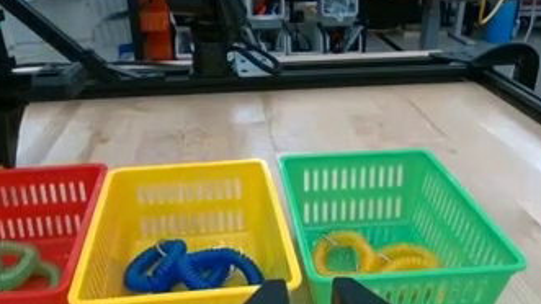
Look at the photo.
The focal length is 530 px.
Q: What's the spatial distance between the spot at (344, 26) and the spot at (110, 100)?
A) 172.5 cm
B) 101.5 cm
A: A
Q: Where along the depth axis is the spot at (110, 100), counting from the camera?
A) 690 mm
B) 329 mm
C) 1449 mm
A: A
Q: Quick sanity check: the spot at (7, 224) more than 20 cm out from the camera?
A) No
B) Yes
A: B
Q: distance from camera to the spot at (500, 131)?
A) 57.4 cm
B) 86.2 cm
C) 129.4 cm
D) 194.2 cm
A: A
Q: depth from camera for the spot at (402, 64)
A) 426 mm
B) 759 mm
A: B
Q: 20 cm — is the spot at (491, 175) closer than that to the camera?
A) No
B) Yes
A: A
